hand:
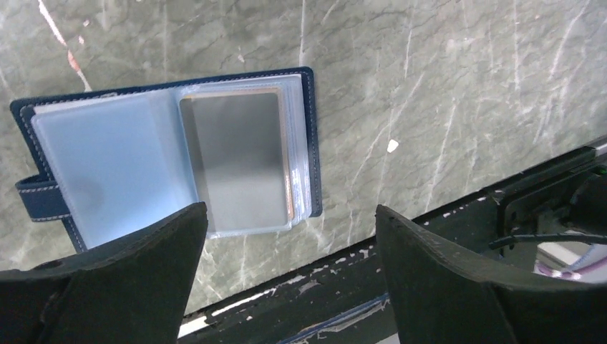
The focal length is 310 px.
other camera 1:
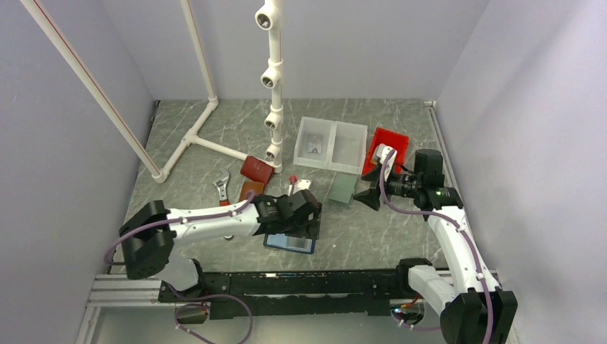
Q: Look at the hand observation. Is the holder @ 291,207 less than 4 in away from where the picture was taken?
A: no
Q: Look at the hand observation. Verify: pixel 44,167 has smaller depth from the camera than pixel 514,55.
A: yes
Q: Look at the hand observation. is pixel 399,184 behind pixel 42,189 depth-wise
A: yes
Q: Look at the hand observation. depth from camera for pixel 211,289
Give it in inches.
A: 9.2 in
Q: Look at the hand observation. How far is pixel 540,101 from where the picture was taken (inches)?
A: 10.3 in
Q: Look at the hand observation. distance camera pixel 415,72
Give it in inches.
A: 8.6 in
